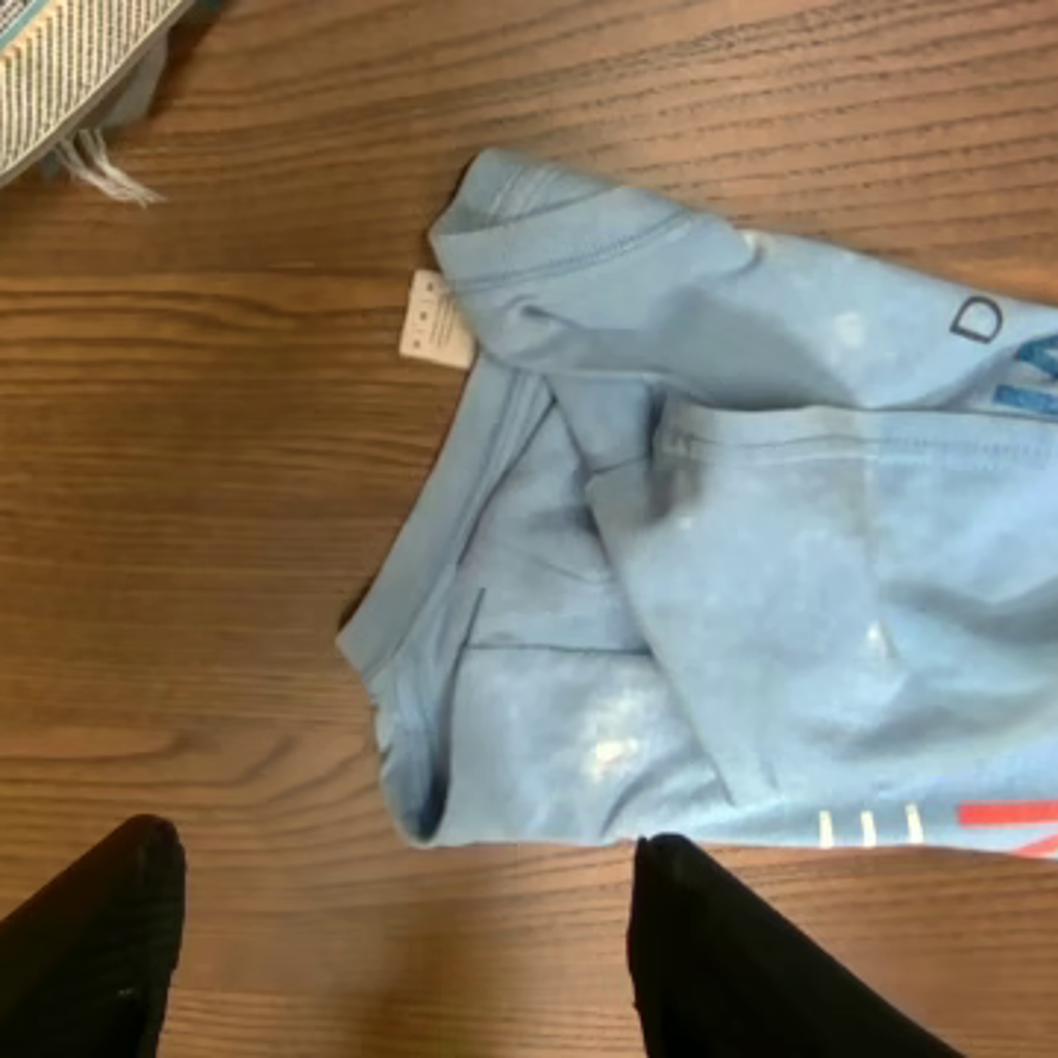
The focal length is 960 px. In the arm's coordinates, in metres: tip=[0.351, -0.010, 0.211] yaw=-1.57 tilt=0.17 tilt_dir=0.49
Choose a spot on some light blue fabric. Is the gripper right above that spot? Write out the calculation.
Light blue fabric: pixel (868, 562)
Where the gripper would land: (465, 429)
Error right in the image ≈ 0.129 m
Error up in the image ≈ -0.039 m
Image right, in the arm's axes = (cos(yaw), sin(yaw)) = (cos(-1.57), sin(-1.57)) = (0.001, -1.000)
Image up, in the arm's axes = (-sin(yaw), cos(yaw)) = (1.000, 0.001)
Move = error right * image right + error up * image up = 0.129 * (0.001, -1.000) + (-0.039) * (1.000, 0.001) = (-0.039, -0.129) m
Target = tip + move = (0.351, -0.010) + (-0.039, -0.129) = (0.312, -0.139) m
Distance to move = sqrt((-0.039)^2 + (-0.129)^2) = 0.135 m
Lined up (within 0.02 m)? 0.135 >= 0.02, so no
